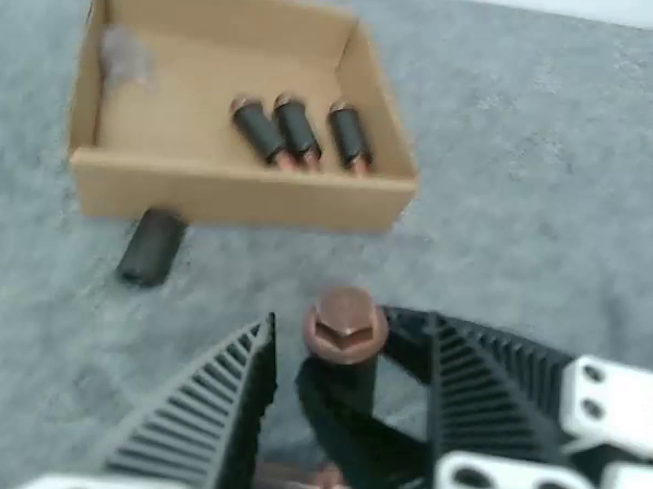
Operator: What depth would a depth sensor at the camera report for the point at 435,73, in cm? Format: JSON
Robot: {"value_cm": 37.2}
Operator: I'm trying to tell which is farther from the camera, the point at 536,228 or the point at 287,346. Format: JSON
Robot: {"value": "point at 536,228"}
Operator: Now determine: the point at 140,290 or the point at 103,473, which is farther from the camera? Format: JSON
Robot: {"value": "point at 140,290"}
